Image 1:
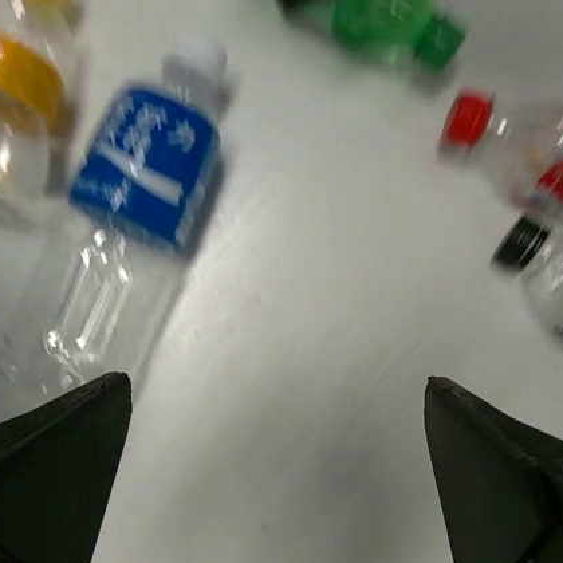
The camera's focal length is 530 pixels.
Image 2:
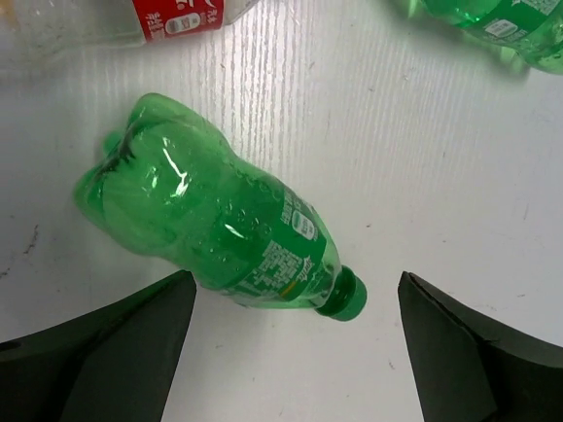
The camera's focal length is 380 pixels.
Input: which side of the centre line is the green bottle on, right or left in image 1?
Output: Right.
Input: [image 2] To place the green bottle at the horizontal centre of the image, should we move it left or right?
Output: Right.
